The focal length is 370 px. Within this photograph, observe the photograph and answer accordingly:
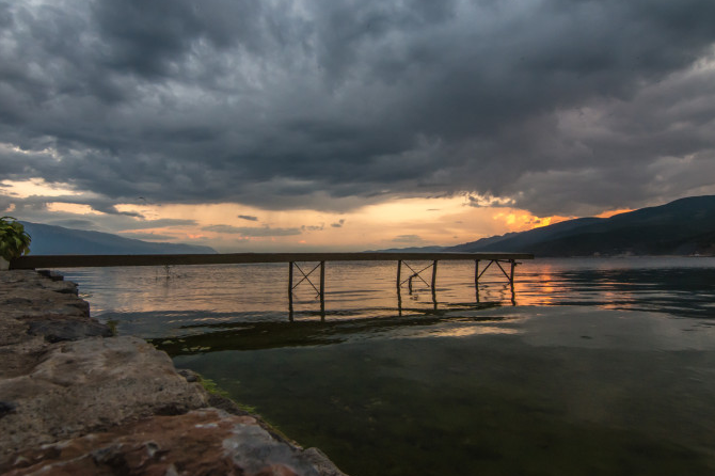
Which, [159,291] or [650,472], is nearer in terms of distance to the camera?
[650,472]

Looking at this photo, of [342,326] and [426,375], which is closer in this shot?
[426,375]

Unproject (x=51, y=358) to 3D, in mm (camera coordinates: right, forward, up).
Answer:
(-2473, 2840, -975)

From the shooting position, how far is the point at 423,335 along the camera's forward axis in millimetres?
11189

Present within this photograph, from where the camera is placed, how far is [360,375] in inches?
288

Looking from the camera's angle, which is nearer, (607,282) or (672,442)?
(672,442)

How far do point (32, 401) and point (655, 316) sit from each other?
58.8 feet

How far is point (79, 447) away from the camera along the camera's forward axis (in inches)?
62.7

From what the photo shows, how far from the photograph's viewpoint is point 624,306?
682 inches

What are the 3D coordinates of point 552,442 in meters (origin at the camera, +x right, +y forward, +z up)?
(2.40, 4.83, -2.55)

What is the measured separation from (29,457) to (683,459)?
614 cm

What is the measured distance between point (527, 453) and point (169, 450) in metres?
4.40

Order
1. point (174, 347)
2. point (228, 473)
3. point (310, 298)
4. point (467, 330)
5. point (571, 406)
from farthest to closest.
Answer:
point (310, 298)
point (467, 330)
point (174, 347)
point (571, 406)
point (228, 473)

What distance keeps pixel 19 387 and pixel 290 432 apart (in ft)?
11.2

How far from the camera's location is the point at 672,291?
24.9 metres

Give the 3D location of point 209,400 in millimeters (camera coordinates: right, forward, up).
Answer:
(-1016, 2478, -1115)

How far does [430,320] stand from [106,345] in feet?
39.5

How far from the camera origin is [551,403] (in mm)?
6035

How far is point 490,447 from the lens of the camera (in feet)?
15.3

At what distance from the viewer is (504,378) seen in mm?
7266

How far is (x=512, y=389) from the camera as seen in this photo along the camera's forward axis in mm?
6693

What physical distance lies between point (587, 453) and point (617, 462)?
0.92ft

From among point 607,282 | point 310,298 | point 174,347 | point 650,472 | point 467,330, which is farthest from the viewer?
point 607,282
